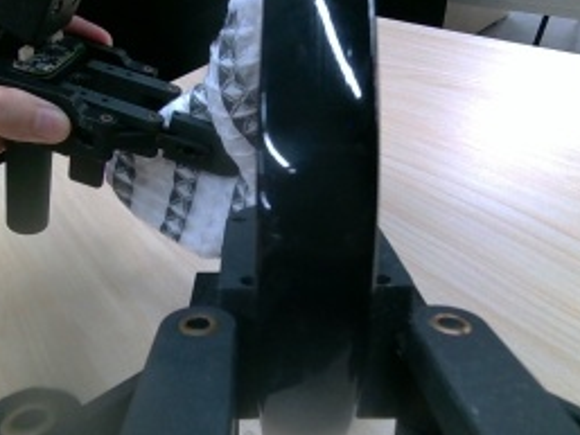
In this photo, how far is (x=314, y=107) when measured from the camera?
2.47 inches

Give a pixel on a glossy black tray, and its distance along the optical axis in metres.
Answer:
[314,174], 0.064 metres

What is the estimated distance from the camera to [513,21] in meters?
1.972

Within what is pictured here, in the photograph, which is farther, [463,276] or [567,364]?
[463,276]

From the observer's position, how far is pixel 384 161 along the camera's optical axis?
15.44 inches

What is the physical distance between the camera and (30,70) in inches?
8.10

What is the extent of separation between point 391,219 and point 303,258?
282 mm

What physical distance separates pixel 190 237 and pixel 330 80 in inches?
7.87

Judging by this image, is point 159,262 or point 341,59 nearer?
point 341,59

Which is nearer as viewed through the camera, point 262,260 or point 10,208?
point 262,260

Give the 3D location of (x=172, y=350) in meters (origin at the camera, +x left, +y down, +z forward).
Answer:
(0.016, 0.018, 0.066)

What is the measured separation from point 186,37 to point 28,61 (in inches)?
33.80

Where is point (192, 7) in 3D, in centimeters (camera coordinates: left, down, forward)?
(19.7, -42.5, 97.8)

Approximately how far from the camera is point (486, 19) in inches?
76.19

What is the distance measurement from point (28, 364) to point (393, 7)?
3.818ft

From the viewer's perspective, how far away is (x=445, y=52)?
1.709 ft

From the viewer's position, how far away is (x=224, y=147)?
22.6cm

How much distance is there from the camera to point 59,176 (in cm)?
44.8
